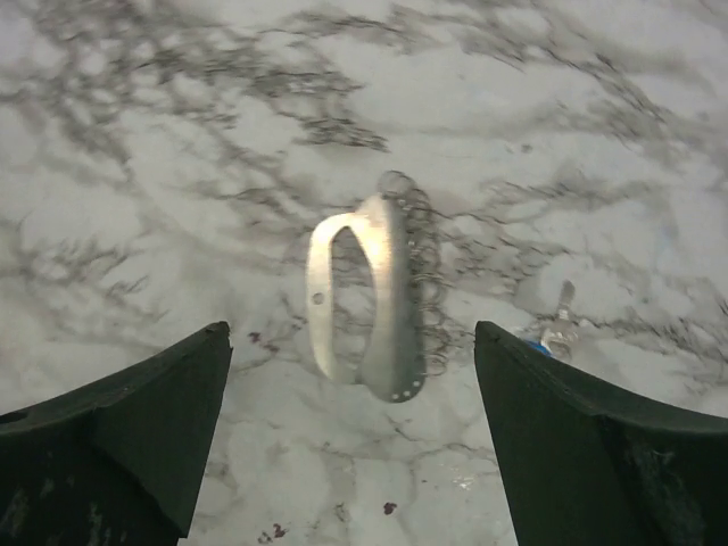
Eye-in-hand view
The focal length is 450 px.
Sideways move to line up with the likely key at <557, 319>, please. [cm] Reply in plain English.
With respect to the gripper tips, the lateral displacement of the likely key at <557, 319> is 14.1cm to the right.
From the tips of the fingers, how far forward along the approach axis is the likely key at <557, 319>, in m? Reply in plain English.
The remaining forward travel before the fingers are even with the likely key at <557, 319> is 0.097m.
